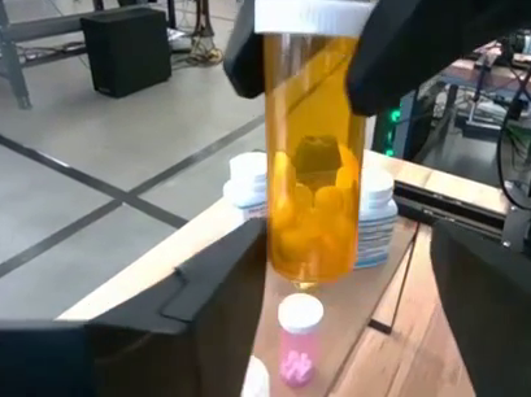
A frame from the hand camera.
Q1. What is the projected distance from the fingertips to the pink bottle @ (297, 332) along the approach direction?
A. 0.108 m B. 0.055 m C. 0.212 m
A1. A. 0.108 m

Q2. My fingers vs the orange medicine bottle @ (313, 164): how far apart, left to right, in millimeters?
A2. 12 mm left

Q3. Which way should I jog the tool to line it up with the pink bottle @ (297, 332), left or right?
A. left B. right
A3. A. left

